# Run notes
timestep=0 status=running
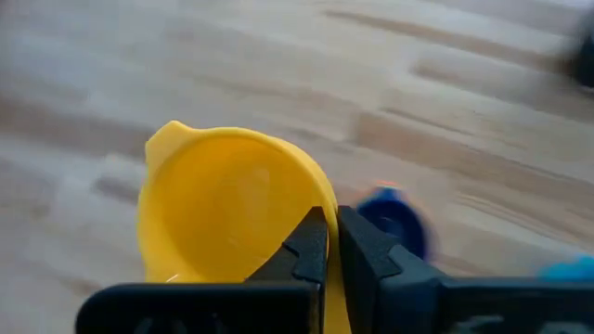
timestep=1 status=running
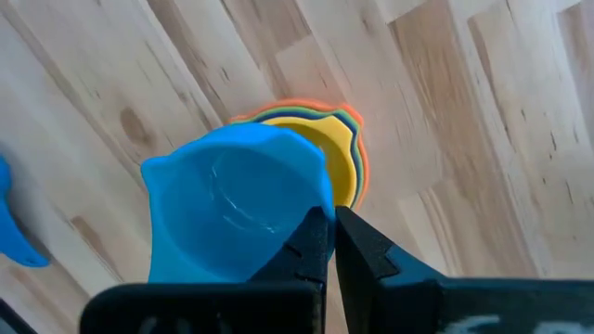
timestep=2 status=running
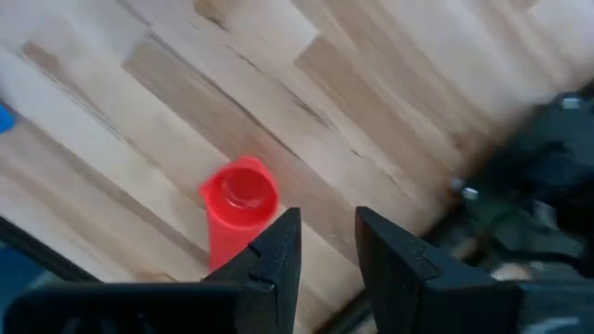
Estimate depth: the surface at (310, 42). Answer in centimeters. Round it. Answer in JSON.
{"answer_cm": 25}
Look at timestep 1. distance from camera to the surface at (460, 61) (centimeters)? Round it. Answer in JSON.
{"answer_cm": 20}
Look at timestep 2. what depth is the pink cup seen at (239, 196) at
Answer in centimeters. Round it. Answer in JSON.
{"answer_cm": 27}
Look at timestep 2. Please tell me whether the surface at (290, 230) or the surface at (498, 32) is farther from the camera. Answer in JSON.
{"answer": "surface at (498, 32)"}
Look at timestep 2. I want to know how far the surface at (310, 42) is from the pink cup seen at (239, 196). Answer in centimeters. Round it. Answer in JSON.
{"answer_cm": 14}
